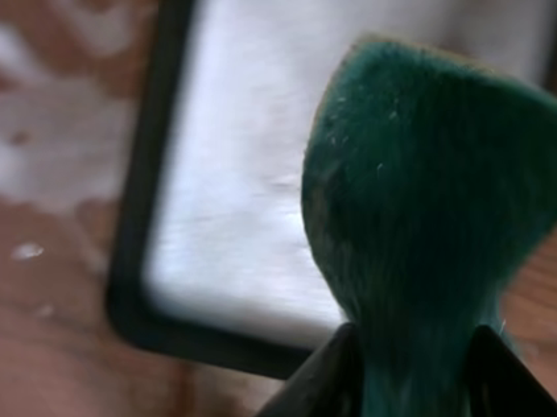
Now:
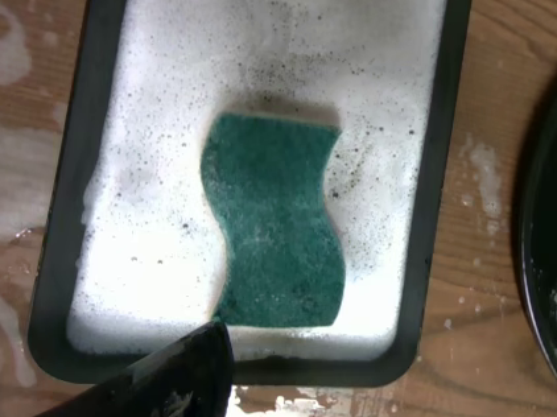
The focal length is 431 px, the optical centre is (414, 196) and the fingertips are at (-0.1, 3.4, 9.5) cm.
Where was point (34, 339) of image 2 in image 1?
[112, 295]
